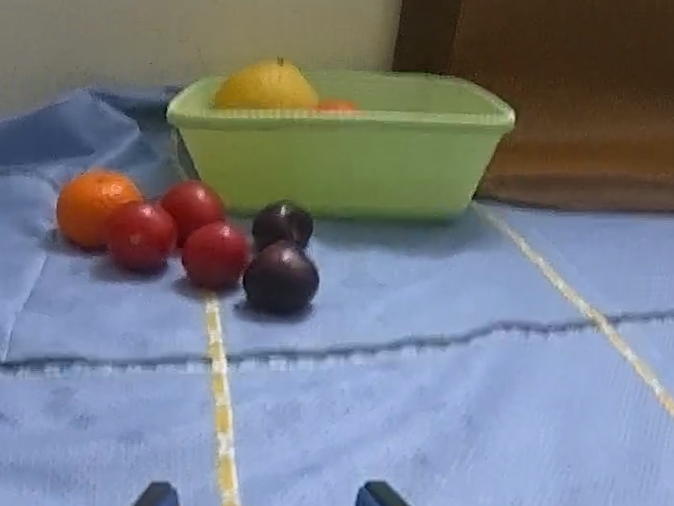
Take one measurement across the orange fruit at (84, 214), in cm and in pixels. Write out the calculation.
Physical span: about 3.6 cm
Endpoints: (65, 238), (118, 174)
Span in the image = sqrt((118 - 65)^2 + (238 - 174)^2) = 83 px
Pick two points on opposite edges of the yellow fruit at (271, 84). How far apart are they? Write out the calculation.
Physical span: about 5.3 cm
Endpoints: (222, 84), (310, 84)
Span in the image = 310 - 222 = 88 px
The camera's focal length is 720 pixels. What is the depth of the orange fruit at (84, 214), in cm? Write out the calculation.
Distance = focal length * physical span / span in the image = 720 * 3.6 / 83 = 31.2 cm
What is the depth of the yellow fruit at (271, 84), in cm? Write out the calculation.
Distance = focal length * physical span / span in the image = 720 * 5.3 / 88 = 43.4 cm
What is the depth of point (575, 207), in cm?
39.6
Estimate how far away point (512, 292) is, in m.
0.292
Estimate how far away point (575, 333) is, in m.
0.265
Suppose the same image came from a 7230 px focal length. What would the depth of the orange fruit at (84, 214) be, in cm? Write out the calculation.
Distance = focal length * physical span / span in the image = 7230 * 3.6 / 83 = 313.6 cm
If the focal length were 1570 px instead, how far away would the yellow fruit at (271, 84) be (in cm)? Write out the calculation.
Distance = focal length * physical span / span in the image = 1570 * 5.3 / 88 = 94.6 cm
